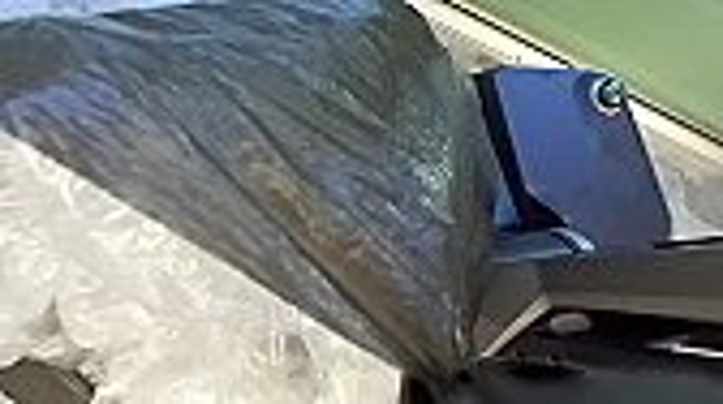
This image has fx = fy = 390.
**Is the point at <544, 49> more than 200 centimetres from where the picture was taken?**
No

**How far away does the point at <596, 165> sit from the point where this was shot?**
56.5 centimetres

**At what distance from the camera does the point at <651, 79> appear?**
100.8 centimetres

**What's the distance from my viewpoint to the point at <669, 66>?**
96.9 centimetres

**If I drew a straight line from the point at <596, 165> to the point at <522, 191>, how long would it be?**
13.4 centimetres

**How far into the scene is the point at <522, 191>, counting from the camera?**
52.6 centimetres

